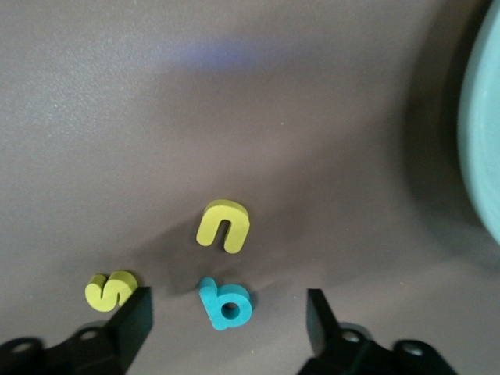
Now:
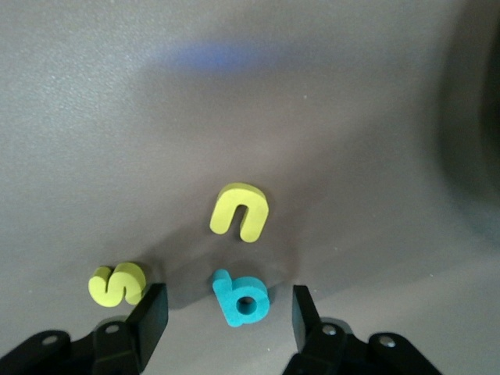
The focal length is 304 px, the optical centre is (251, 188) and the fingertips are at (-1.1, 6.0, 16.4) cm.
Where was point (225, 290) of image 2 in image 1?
[211, 296]
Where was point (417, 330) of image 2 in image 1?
[391, 329]
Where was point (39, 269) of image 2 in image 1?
[39, 277]
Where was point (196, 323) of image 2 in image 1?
[183, 327]
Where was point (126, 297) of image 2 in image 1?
[119, 302]
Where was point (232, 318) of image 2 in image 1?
[217, 322]
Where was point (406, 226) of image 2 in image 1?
[376, 237]
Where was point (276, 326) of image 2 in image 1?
[259, 330]
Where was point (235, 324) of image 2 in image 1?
[220, 328]
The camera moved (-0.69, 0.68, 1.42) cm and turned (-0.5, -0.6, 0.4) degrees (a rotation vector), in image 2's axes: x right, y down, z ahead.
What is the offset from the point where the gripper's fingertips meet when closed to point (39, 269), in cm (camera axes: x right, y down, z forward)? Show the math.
Same point in image 1: (39, 277)
Lens distortion: small
Corrected for the turn = (39, 277) rotated by (0.5, 0.6, -0.4) degrees = (45, 275)
Shift in x = 45 - 39 = 6 px, too small to triangulate
Estimated depth ~ 14.6 cm
Right of the camera ~ -10.4 cm
Down from the camera ~ 4.0 cm
From the fingertips = (right, down, depth) - fingertips = (-10.4, 4.0, 14.6) - (-1.1, 6.0, 16.4) = (-9.3, -2.0, -1.8) cm
Between the fingers? no
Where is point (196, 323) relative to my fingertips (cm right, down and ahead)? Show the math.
Same point in image 1: (183, 327)
Lens distortion: small
Corrected for the turn = (183, 327) rotated by (0.5, 0.6, -0.4) degrees = (188, 324)
Shift in x = 188 - 196 = -8 px, too small to triangulate
Estimated depth ~ 16.4 cm
Right of the camera = (x - centre x) * depth / focal length = (196 - 251) * 16.4 / 304 = -3.0 cm
Down from the camera = (y - centre y) * depth / focal length = (323 - 188) * 16.4 / 304 = 7.3 cm
From the fingertips = (right, down, depth) - fingertips = (-3.0, 7.3, 16.4) - (-1.1, 6.0, 16.4) = (-1.9, 1.3, 0.0) cm
Between the fingers? maybe
